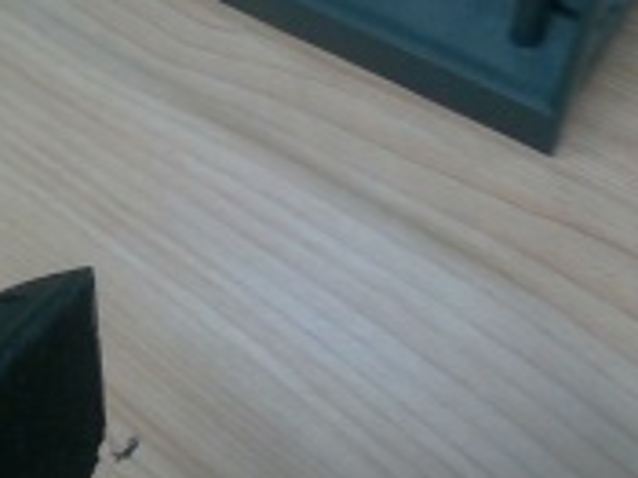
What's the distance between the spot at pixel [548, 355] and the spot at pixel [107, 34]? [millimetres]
Around 162 mm.
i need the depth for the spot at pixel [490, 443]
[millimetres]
I'd say 162 mm.
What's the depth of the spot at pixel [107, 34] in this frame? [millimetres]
Its depth is about 246 mm.
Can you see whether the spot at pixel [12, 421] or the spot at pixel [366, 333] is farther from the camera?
That would be the spot at pixel [366, 333].
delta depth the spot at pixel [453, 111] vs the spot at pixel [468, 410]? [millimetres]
53 mm.
